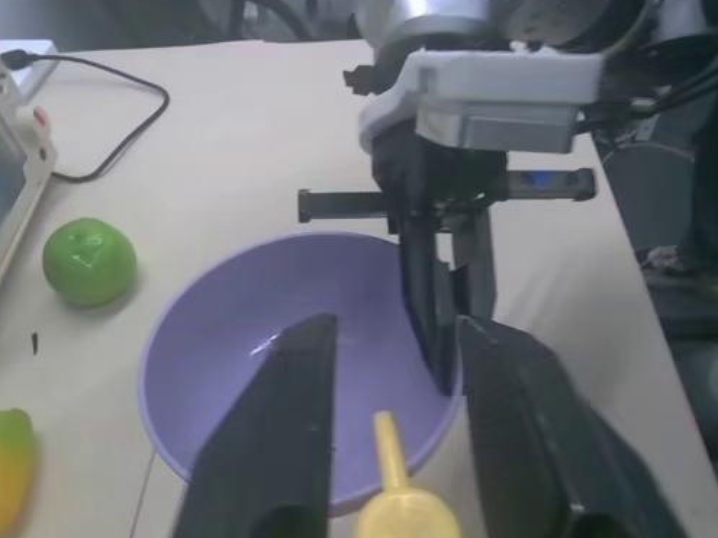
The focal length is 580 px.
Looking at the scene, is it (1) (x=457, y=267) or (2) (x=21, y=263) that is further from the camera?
(2) (x=21, y=263)

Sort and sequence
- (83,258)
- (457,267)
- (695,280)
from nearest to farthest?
(457,267) → (83,258) → (695,280)

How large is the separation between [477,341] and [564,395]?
1.7 cm

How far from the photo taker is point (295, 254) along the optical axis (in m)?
0.270

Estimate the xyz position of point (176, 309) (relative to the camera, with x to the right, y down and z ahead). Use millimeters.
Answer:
(-83, 19, 259)

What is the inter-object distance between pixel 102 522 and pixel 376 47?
1.034 feet

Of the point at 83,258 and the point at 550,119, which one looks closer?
the point at 550,119

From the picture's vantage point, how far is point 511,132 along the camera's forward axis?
18.3 cm

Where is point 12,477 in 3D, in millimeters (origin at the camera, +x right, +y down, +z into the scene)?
(-209, 126, 337)

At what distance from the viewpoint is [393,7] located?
24.3 centimetres

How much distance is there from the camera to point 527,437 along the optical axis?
0.066 meters

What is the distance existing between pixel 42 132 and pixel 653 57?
1.630 feet

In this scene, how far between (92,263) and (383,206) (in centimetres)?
27.4

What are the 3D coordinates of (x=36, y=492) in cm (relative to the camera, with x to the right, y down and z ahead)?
(-20.6, 14.3, 35.7)

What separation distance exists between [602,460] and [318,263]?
0.222m

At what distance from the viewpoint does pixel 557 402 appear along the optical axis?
0.068 m

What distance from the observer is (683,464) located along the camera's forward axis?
35.2 cm

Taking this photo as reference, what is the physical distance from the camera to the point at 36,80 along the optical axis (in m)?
0.678

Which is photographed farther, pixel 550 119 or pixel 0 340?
pixel 0 340

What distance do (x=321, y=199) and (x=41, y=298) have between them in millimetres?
321

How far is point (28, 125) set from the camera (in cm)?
50.3

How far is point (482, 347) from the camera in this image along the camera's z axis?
0.268 ft

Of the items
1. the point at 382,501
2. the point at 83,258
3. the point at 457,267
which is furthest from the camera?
the point at 83,258
